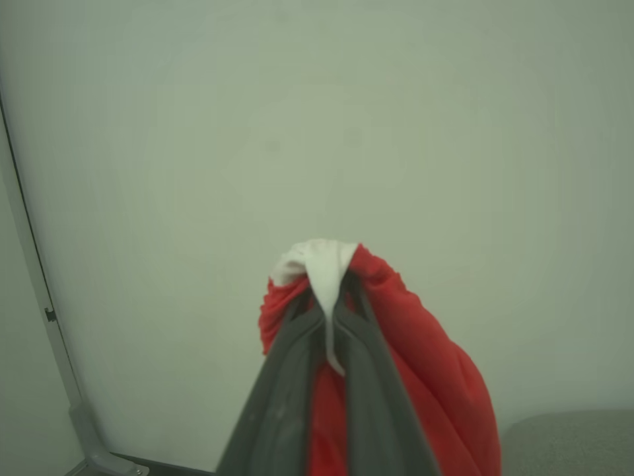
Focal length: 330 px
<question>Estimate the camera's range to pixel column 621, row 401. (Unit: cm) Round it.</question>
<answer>42cm</answer>
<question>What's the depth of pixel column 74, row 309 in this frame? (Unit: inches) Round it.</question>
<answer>34in</answer>
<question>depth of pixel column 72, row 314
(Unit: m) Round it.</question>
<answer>0.87m</answer>
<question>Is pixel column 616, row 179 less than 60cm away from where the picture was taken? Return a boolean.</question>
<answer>true</answer>
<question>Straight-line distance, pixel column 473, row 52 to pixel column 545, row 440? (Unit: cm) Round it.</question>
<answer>51cm</answer>
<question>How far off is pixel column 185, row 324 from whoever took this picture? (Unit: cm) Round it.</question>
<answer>74cm</answer>
